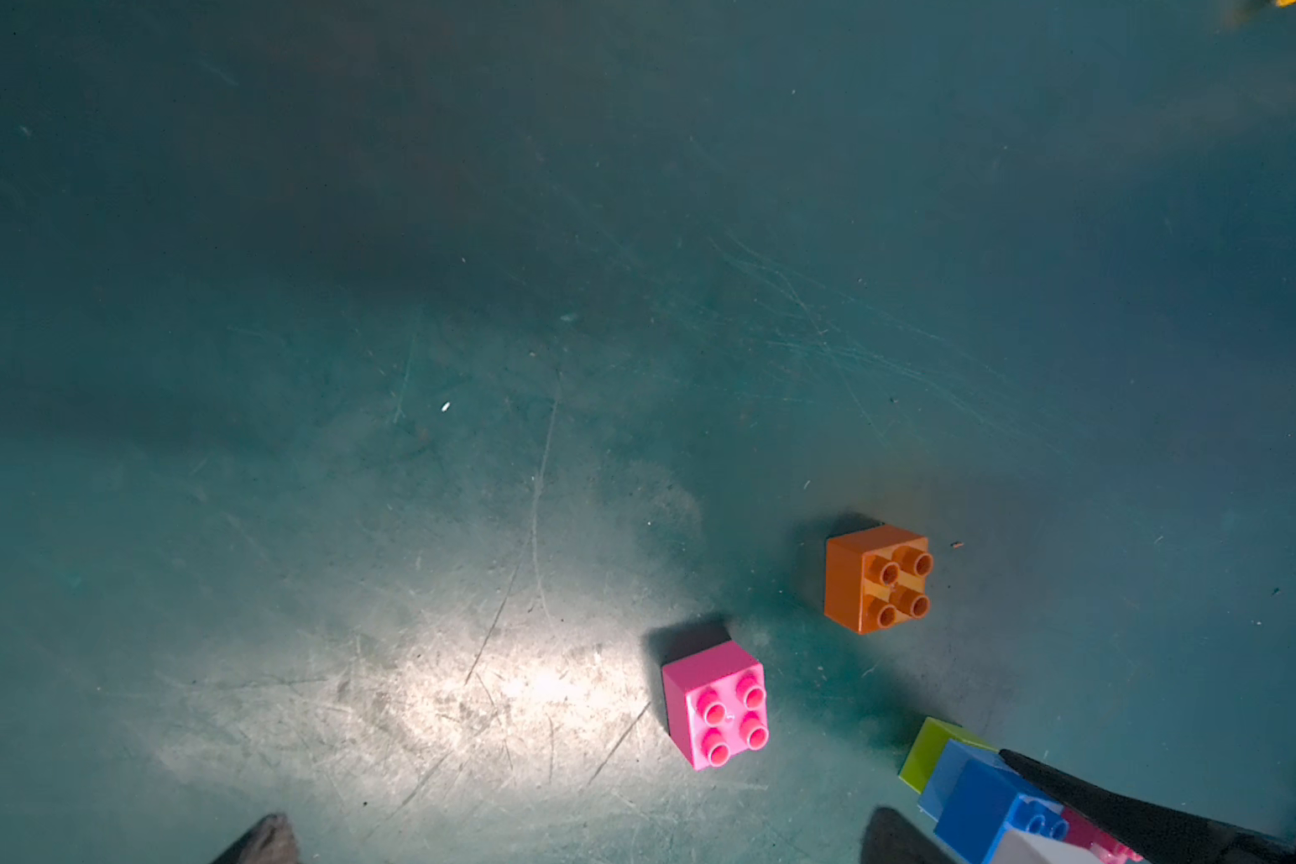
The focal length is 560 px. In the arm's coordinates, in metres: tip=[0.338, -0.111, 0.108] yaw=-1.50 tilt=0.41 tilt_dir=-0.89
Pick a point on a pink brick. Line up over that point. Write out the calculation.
Pink brick: at (715, 691)
Spot straight below the gripper: (485, 585)
Gap right in the image ~ 0.074 m
Gap up in the image ~ -0.039 m
Image right, in the arm's axes = (cos(yaw), sin(yaw)) = (cos(-1.50), sin(-1.50)) = (0.071, -0.997)
Image up, in the arm's axes = (-sin(yaw), cos(yaw)) = (0.997, 0.071)
Move = gap right * image right + gap up * image up = 0.074 * (0.071, -0.997) + (-0.039) * (0.997, 0.071) = (-0.034, -0.077) m
Goal = tip + move = (0.338, -0.111) + (-0.034, -0.077) = (0.304, -0.188) m
Length of the move = sqrt((-0.034)**2 + (-0.077)**2) = 0.084 m
Lined up before moving (within 0.02 m)? 0.084 >= 0.02, so no
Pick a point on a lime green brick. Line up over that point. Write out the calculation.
Lime green brick: at (933, 733)
Spot straight below the gripper: (485, 585)
Gap right in the image ~ 0.199 m
Gap up in the image ~ -0.093 m
Image right, in the arm's axes = (cos(yaw), sin(yaw)) = (cos(-1.50), sin(-1.50)) = (0.071, -0.997)
Image up, in the arm's axes = (-sin(yaw), cos(yaw)) = (0.997, 0.071)
Move = gap right * image right + gap up * image up = 0.199 * (0.071, -0.997) + (-0.093) * (0.997, 0.071) = (-0.079, -0.205) m
Goal = tip + move = (0.338, -0.111) + (-0.079, -0.205) = (0.259, -0.316) m
Length of the move = sqrt((-0.079)**2 + (-0.205)**2) = 0.220 m
Lined up before moving (within 0.02 m)? 0.220 >= 0.02, so no
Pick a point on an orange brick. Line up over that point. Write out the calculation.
Orange brick: at (877, 561)
Spot straight below the gripper: (485, 585)
Gap right in the image ~ 0.140 m
Gap up in the image ~ -0.004 m
Image right, in the arm's axes = (cos(yaw), sin(yaw)) = (cos(-1.50), sin(-1.50)) = (0.071, -0.997)
Image up, in the arm's axes = (-sin(yaw), cos(yaw)) = (0.997, 0.071)
Move = gap right * image right + gap up * image up = 0.140 * (0.071, -0.997) + (-0.004) * (0.997, 0.071) = (0.006, -0.140) m
Goal = tip + move = (0.338, -0.111) + (0.006, -0.140) = (0.344, -0.251) m
Length of the move = sqrt(0.006**2 + (-0.140)**2) = 0.140 m
Lined up before moving (within 0.02 m)? 0.140 >= 0.02, so no
